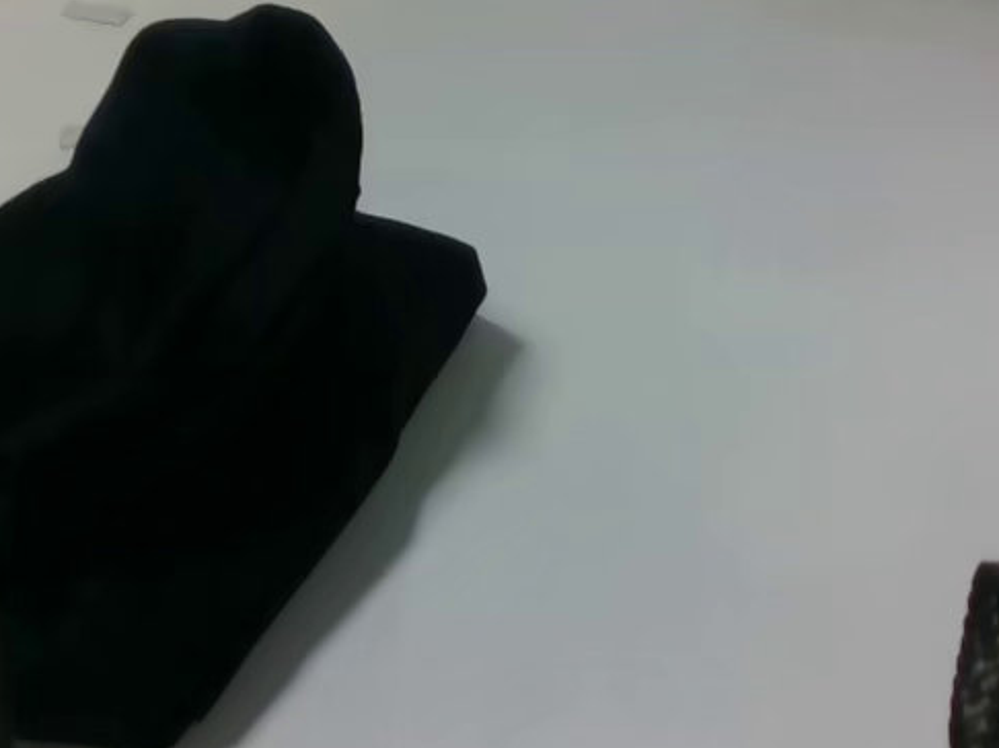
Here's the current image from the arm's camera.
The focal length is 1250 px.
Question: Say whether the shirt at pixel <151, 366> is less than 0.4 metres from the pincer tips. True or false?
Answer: True.

